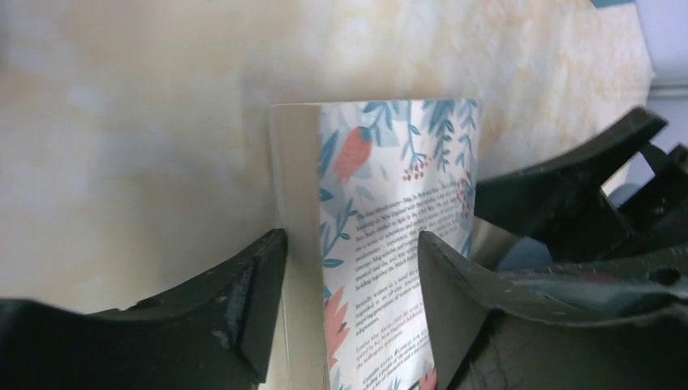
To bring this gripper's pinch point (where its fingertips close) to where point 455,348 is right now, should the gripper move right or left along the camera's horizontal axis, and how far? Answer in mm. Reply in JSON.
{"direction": "right", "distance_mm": 28}

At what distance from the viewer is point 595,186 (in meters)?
0.21

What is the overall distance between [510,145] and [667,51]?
0.50 metres

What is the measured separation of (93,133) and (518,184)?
0.721ft

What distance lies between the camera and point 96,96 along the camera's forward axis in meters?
0.10

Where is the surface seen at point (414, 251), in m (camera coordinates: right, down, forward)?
(0.032, 0.028, 0.175)

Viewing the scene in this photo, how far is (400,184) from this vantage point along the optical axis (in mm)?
156

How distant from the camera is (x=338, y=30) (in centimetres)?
15.4

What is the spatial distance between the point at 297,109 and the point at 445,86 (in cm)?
12.2

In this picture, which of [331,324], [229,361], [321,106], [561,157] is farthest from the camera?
[561,157]

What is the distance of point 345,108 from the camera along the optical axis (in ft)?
0.41

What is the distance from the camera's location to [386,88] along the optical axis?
18.0cm

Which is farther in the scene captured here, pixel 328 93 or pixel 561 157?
pixel 561 157

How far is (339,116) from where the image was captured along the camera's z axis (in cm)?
12.4

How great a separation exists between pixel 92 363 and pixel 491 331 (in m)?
0.07

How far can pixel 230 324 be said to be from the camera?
0.08 metres

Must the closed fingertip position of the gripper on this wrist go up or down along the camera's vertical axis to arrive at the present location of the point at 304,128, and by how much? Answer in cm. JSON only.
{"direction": "up", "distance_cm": 4.3}

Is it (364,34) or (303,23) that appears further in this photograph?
(364,34)

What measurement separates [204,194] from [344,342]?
0.08 meters

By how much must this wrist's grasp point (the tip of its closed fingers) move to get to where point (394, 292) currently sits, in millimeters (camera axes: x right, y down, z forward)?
(22, 28, 19)

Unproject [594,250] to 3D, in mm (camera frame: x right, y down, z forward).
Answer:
(142, 32, 201)

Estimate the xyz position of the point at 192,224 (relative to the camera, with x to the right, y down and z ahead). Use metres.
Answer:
(-0.057, 0.011, 0.127)

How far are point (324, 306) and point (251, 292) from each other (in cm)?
4.5

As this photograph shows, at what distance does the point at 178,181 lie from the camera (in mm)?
121

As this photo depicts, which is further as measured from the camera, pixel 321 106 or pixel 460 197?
pixel 460 197

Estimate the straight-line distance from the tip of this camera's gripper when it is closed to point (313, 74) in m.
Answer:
0.07

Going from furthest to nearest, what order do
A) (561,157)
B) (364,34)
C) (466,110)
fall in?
(561,157)
(466,110)
(364,34)
